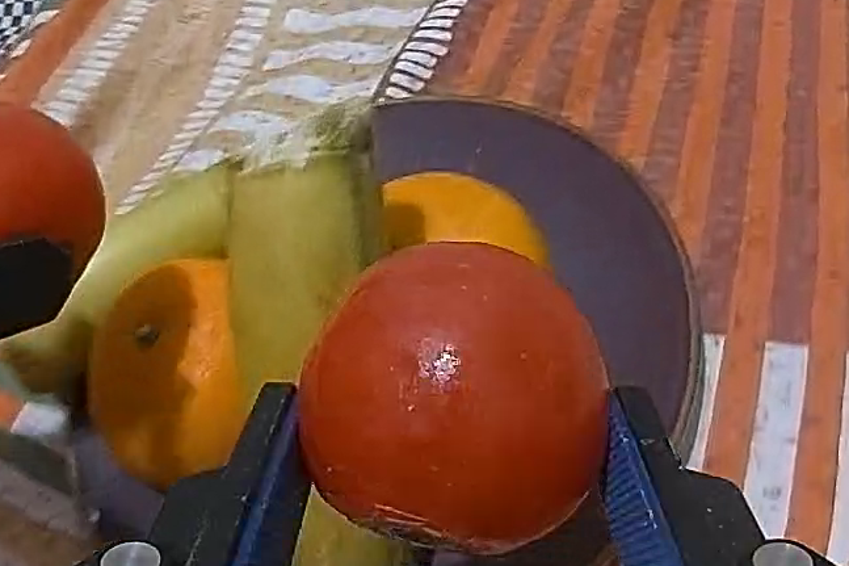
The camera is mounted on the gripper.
Which way, right or left in the camera view, would the small orange at x=160, y=376 need to slide to close the horizontal gap with the red fruit at x=453, y=394? Right.
After rotating the image a quarter turn to the right, would the red fruit at x=453, y=394 sit above or below the small orange at x=160, y=376? Below.
If the red fruit at x=453, y=394 and the small orange at x=160, y=376 were towed in a line straight toward the camera, would the small orange at x=160, y=376 be in front? No.
With only the camera's flash lighting them and equally reflective surfaces, which should I tell someone will look dimmer, the small orange at x=160, y=376 or the red fruit at x=453, y=394? The small orange.
